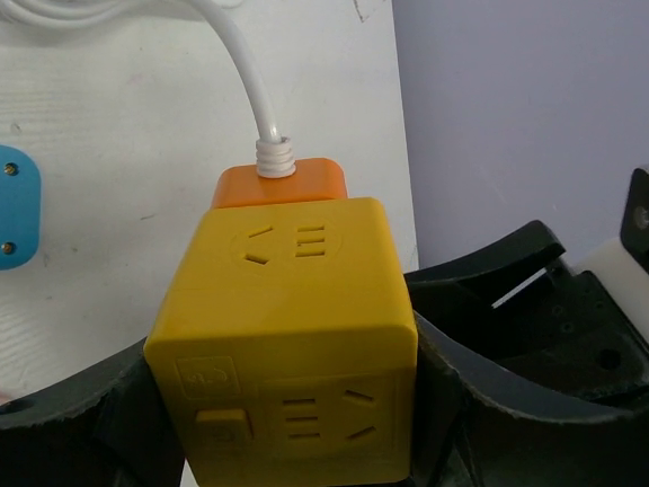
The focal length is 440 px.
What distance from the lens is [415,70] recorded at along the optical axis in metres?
0.605

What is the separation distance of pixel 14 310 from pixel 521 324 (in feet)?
0.789

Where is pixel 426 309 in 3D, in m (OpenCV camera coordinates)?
(0.048, 0.031, 0.205)

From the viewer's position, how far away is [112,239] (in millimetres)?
252

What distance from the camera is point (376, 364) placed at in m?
0.096

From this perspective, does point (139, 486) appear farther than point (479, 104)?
No

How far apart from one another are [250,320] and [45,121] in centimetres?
19.6

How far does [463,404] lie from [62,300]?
22.4 cm

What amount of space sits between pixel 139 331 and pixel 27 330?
0.062 metres

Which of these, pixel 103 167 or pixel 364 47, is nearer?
pixel 103 167

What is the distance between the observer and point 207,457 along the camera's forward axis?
0.350 ft

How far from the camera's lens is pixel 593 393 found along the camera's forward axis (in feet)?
0.473

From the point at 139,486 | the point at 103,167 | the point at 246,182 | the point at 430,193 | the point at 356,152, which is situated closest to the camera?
the point at 139,486

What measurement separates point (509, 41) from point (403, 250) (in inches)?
11.51

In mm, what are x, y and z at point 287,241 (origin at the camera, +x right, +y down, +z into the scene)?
(-10, 0, 117)

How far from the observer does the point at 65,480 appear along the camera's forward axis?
65 millimetres

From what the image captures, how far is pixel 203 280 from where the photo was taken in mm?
105

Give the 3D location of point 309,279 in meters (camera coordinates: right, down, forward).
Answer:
(-0.004, 0.008, 0.104)

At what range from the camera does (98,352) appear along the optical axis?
0.248 m

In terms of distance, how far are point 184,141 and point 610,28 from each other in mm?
485

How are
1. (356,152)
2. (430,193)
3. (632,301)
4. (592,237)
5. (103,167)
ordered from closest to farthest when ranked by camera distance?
(632,301) < (103,167) < (356,152) < (592,237) < (430,193)

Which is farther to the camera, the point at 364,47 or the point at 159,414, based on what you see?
the point at 364,47

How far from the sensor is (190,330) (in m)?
0.092
